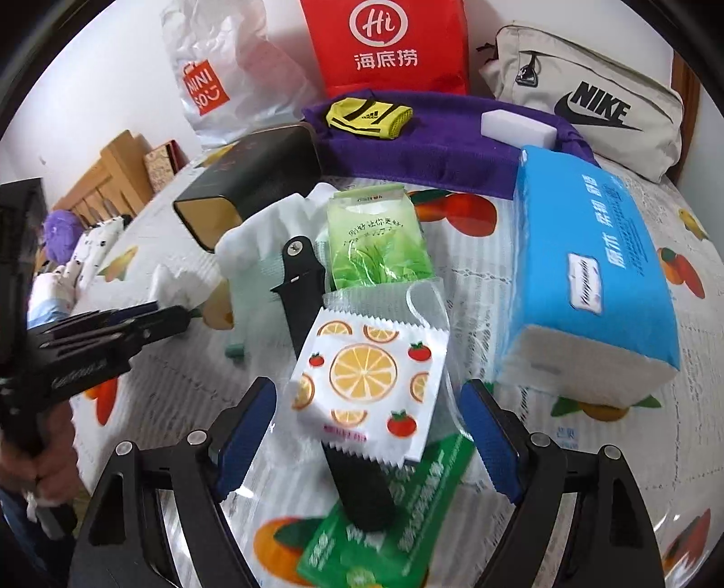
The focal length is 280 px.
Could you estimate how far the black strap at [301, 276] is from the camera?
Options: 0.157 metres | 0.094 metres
0.157 metres
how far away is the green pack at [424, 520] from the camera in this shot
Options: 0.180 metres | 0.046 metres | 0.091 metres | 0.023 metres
0.091 metres
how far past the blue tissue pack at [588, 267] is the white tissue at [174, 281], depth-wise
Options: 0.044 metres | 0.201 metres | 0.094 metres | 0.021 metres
0.094 metres
